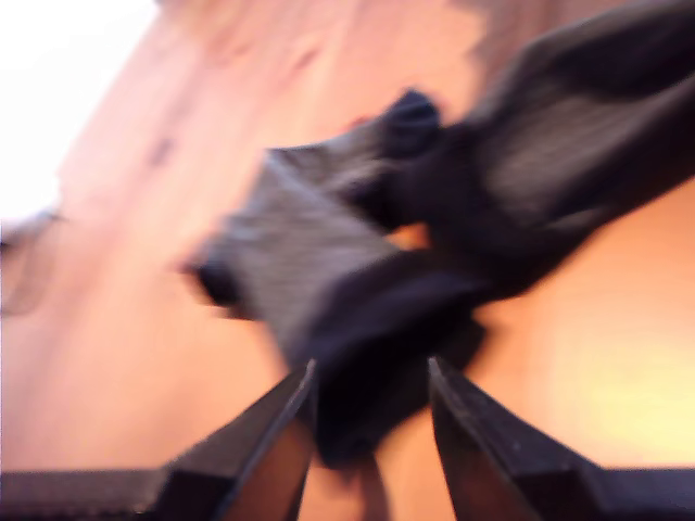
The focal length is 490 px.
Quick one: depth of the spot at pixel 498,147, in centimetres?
16.8
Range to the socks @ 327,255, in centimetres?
18.8
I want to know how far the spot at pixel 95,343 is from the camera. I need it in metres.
0.292
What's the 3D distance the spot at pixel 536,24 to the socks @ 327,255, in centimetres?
15.9
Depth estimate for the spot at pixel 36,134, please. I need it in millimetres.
516
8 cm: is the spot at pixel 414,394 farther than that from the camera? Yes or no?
Yes
